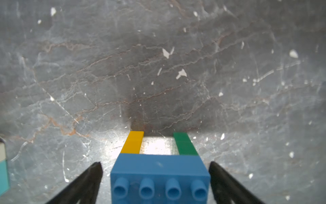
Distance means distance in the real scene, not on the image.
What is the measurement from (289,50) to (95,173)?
7.96 inches

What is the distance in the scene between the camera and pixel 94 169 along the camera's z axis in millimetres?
84

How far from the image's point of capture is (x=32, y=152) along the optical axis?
131mm

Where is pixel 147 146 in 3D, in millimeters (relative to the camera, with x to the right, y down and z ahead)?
(-11, 48, 130)

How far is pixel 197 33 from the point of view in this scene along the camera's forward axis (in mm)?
109

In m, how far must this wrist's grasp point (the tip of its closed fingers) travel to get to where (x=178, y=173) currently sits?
0.03

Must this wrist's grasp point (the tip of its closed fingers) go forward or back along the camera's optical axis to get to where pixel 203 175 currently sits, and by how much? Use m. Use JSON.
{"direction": "back", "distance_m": 0.023}

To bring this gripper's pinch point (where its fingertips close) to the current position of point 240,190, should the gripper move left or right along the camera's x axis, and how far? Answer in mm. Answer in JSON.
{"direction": "right", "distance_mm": 46}

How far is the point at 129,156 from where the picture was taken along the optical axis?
84 mm

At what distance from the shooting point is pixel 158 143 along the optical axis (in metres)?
0.13

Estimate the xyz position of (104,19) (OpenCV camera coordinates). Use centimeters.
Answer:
(-4.9, -7.2, 10.7)

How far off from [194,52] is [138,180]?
0.362 feet

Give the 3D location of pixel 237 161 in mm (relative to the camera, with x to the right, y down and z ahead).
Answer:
(95, 65, 134)

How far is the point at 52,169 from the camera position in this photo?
5.32 inches

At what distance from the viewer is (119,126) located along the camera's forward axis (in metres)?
0.13

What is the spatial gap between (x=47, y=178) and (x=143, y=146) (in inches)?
4.84

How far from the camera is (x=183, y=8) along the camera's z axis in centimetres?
10.5

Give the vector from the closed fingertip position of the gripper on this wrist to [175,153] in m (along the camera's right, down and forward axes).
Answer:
(0.022, 0.004, 0.036)

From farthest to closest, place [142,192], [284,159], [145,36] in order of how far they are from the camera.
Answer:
[284,159] > [145,36] > [142,192]

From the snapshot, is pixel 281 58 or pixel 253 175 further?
pixel 253 175

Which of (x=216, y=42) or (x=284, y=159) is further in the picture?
(x=284, y=159)

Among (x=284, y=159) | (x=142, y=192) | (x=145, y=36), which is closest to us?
(x=142, y=192)

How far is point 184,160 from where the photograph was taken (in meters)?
0.08

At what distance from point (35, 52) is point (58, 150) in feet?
0.33

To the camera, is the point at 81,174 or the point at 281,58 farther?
the point at 281,58

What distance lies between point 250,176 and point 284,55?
13.0 cm
